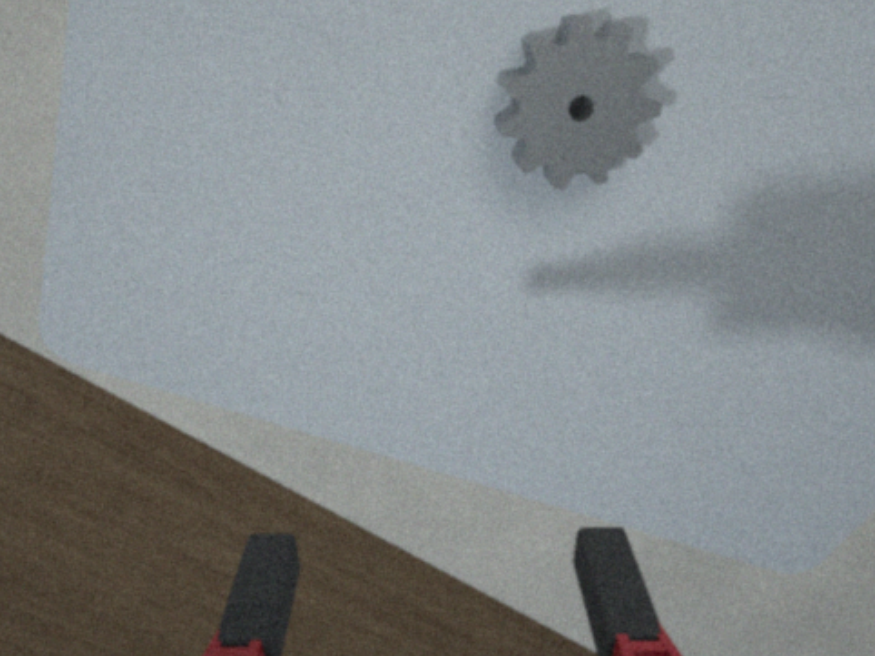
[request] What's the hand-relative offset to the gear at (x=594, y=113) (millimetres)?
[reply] 52 mm right / 68 mm up / 116 mm forward
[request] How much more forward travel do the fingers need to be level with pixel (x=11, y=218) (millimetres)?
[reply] Around 130 mm
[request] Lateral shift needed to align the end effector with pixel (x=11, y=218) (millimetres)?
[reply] 154 mm left
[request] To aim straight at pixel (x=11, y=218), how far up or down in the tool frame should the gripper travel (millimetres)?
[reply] 30 mm up
